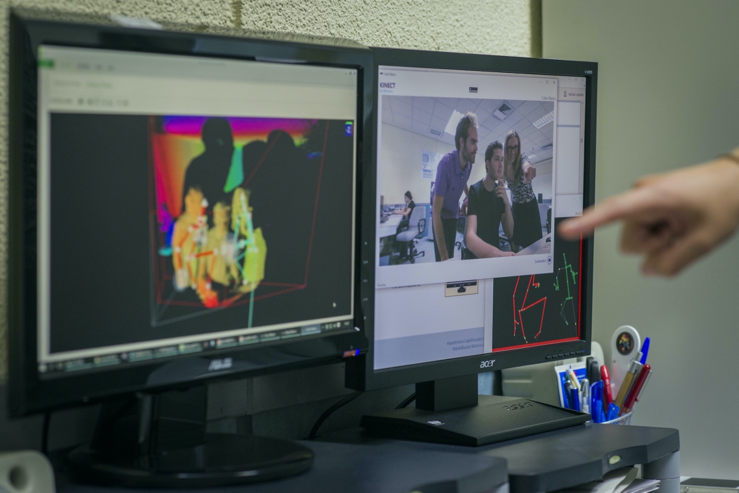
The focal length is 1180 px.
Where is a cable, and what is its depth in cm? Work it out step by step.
Pixel: (332, 410)
Opposite edges: (308, 435), (362, 390)
Size in the image = sqrt((362 - 308)**2 + (435 - 390)**2) = 70 px
Physical size ~ 7.5 cm
Depth = focal length * physical size / size in the image = 1180 * 7.5 / 70 = 126.4 cm
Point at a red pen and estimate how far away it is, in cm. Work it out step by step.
Pixel: (636, 388)
Opposite edges: (623, 413), (648, 363)
Size in the image = sqrt((648 - 623)**2 + (413 - 363)**2) = 56 px
Physical size ~ 6.5 cm
Depth = focal length * physical size / size in the image = 1180 * 6.5 / 56 = 137.0 cm
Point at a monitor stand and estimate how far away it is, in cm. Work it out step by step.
Pixel: (178, 447)
Opposite edges: (74, 449), (311, 458)
Size in the image = sqrt((311 - 74)**2 + (458 - 449)**2) = 237 px
Physical size ~ 20.6 cm
Depth = focal length * physical size / size in the image = 1180 * 20.6 / 237 = 102.6 cm
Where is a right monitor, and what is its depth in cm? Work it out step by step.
Pixel: (476, 214)
Opposite edges: (458, 374), (496, 58)
Size in the image = sqrt((496 - 458)**2 + (374 - 58)**2) = 318 px
Physical size ~ 33.1 cm
Depth = focal length * physical size / size in the image = 1180 * 33.1 / 318 = 122.8 cm
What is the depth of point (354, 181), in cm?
112.1
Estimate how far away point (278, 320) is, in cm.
106.6
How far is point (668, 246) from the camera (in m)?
0.827
